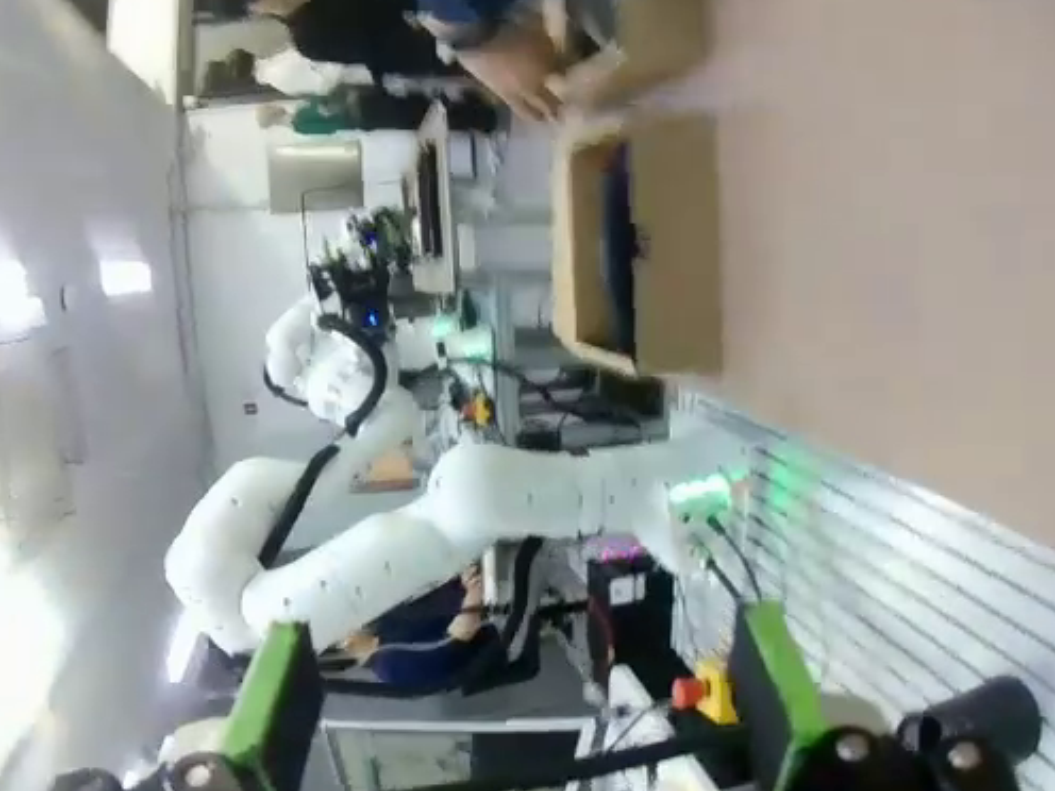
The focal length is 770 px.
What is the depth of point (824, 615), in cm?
76.5
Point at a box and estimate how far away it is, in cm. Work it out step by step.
Pixel: (673, 145)
Edge pixels: (638, 115), (638, 373)
Size in the image = 373 - 115 = 258 px
Real size ≈ 22.7 cm
Distance = focal length · real size / size in the image = 770 · 22.7 / 258 = 67.7 cm
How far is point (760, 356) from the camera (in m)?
0.609
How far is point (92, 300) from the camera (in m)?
3.773
